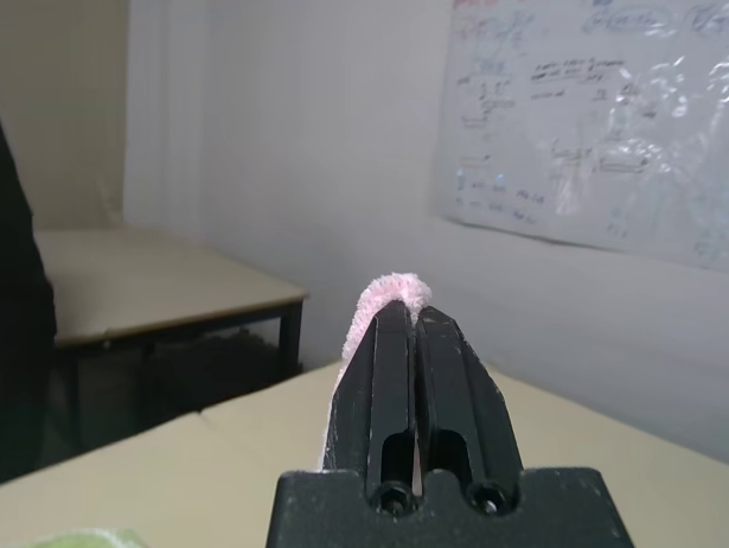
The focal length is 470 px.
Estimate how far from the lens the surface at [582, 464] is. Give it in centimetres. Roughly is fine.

75 centimetres

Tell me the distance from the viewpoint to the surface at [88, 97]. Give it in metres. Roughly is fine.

2.02 metres

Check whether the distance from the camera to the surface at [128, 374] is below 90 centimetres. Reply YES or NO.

NO

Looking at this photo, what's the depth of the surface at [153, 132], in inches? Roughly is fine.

87 inches

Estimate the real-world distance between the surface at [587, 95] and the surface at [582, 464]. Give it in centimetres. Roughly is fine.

87 centimetres

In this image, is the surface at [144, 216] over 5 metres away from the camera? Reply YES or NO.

NO

